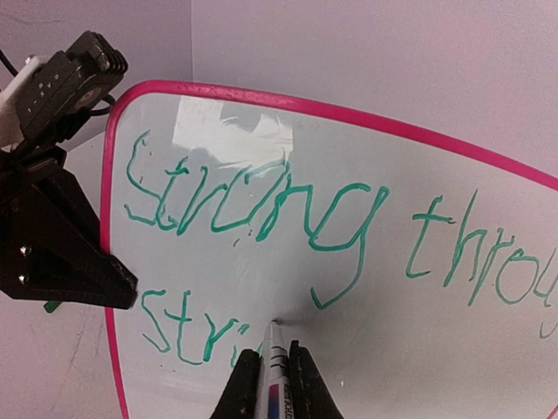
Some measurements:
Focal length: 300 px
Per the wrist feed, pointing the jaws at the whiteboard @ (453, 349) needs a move down.
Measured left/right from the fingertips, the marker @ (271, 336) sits 0.3 cm left.
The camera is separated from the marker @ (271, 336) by 11.2 cm.
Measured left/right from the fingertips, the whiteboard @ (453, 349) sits 9.5 cm right.
